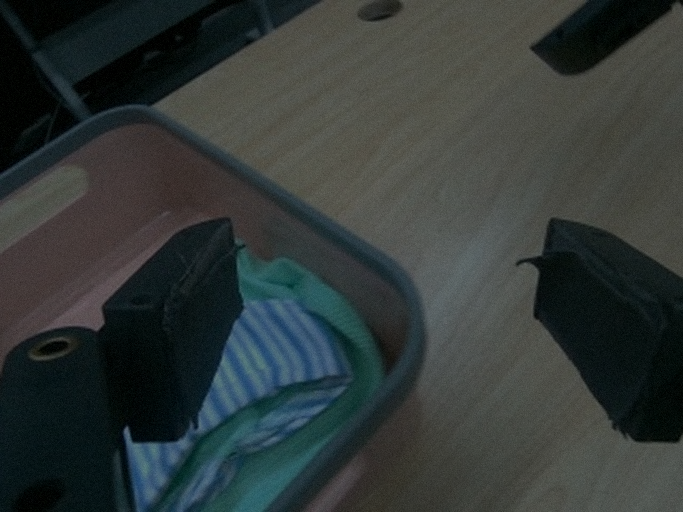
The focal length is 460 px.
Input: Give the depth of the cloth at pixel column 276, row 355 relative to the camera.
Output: About 22.4 cm
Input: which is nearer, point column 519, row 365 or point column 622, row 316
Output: Point column 622, row 316
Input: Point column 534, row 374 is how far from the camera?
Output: About 22.7 cm
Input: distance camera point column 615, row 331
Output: About 8.0 cm
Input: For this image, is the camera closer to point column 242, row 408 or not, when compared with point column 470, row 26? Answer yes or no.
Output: Yes
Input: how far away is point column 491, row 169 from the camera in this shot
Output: About 31.8 cm
